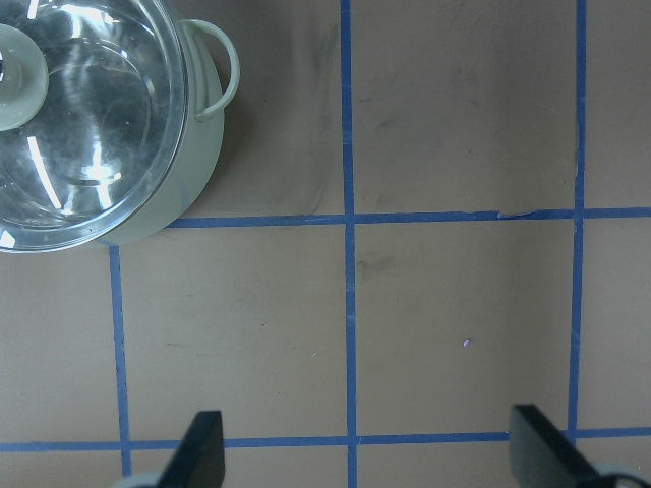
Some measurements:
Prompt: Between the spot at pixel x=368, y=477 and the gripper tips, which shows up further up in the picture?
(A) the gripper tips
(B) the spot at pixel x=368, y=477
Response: A

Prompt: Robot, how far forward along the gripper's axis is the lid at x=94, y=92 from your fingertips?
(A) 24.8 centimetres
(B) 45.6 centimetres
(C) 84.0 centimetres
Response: A

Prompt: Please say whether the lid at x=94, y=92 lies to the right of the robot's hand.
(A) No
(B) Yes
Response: A

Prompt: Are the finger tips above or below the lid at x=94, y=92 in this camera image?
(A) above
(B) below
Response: B

